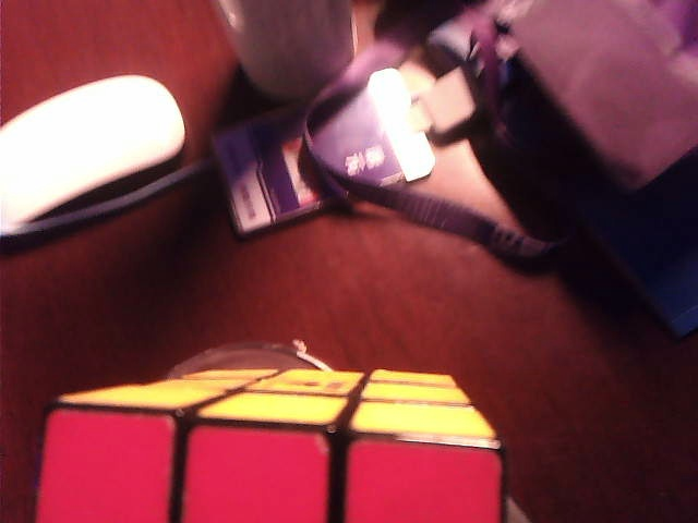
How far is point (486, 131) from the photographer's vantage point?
0.826 ft

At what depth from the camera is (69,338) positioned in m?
0.244

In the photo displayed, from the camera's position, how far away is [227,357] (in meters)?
0.233

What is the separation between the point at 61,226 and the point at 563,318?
0.255 meters

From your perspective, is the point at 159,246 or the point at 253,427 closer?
the point at 253,427

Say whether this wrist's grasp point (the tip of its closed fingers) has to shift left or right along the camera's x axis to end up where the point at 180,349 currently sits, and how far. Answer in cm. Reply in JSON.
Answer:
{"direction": "left", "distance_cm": 7.5}

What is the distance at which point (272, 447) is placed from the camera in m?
0.060

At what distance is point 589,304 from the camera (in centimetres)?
22.8

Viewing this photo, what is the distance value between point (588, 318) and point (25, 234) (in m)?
0.285

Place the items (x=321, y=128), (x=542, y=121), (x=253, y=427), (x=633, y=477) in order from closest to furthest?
(x=253, y=427)
(x=633, y=477)
(x=542, y=121)
(x=321, y=128)

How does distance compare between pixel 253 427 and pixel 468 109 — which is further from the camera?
pixel 468 109

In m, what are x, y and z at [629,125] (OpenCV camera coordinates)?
(0.109, -0.053, 0.198)

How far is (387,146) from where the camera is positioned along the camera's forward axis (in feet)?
0.839

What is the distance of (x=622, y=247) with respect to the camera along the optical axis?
22.6 centimetres

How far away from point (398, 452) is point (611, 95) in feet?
0.628

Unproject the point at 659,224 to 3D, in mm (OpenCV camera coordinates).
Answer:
(138, -16, 226)

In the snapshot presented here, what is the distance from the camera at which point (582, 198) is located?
0.760 ft

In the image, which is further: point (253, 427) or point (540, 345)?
point (540, 345)

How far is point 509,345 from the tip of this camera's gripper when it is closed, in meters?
0.152

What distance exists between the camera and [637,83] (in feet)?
0.603

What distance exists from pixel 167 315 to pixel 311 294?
0.072 metres

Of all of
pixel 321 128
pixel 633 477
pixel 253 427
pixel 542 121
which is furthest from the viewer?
pixel 321 128

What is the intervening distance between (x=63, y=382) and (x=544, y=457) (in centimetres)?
22.2

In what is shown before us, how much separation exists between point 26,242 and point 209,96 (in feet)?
0.409

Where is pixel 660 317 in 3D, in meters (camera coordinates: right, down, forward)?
(0.135, 0.026, 0.221)

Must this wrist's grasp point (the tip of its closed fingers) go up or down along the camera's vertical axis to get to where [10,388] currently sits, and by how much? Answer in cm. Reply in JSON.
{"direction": "down", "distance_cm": 2.5}

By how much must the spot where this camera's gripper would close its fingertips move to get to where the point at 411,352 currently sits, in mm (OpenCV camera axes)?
(35, 5, 132)
